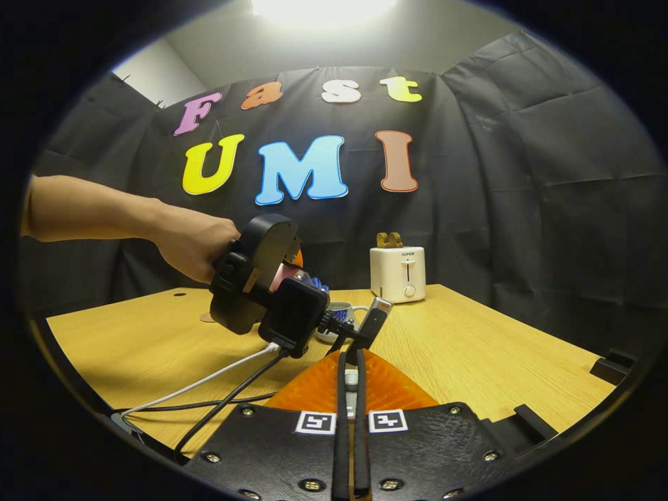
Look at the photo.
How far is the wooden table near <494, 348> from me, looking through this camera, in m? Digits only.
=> 0.218
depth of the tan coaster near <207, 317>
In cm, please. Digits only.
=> 43.9
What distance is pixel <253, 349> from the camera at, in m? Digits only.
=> 0.297
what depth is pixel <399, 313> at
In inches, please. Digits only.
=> 17.9
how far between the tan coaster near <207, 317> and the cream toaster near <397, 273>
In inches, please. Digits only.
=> 19.1
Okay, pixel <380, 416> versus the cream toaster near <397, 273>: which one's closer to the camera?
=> pixel <380, 416>
